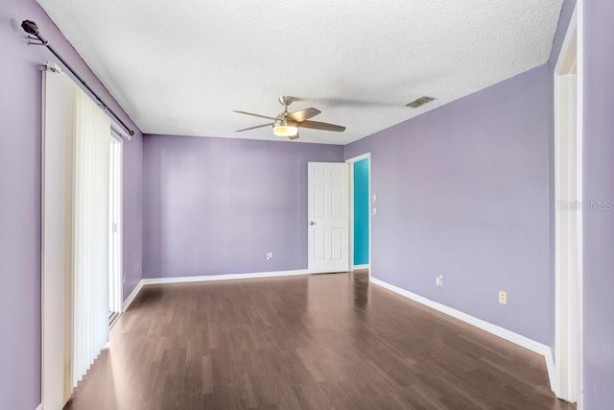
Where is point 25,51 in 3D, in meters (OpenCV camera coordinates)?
(-1.53, -0.83, 1.68)

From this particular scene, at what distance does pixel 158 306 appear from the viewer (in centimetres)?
404

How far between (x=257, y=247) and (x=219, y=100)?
2.96 metres

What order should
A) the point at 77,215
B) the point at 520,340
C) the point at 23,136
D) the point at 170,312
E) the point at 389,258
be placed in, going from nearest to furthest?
the point at 23,136
the point at 77,215
the point at 520,340
the point at 170,312
the point at 389,258

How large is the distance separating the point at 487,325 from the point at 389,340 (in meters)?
1.09

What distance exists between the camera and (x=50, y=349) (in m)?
1.86

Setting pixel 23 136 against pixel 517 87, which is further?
pixel 517 87

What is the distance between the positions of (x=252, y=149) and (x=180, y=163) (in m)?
1.28

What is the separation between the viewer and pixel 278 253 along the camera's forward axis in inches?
231

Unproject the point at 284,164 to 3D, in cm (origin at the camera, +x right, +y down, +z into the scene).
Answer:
(-43, -77, 595)

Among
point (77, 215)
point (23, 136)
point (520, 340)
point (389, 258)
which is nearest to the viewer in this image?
point (23, 136)

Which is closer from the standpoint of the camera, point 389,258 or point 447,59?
point 447,59

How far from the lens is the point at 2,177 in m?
1.50

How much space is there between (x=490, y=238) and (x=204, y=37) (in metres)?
3.18

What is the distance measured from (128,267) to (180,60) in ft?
9.60

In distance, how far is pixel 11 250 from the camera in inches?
61.5

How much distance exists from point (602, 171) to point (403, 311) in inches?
125

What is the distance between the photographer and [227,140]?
221 inches

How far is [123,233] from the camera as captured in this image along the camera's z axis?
12.8 ft

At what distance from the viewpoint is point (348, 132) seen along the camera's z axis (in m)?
5.20

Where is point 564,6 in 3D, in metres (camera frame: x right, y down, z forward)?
(1.51, -1.16, 1.81)

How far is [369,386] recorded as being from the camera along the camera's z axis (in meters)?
2.20

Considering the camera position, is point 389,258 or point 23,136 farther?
point 389,258
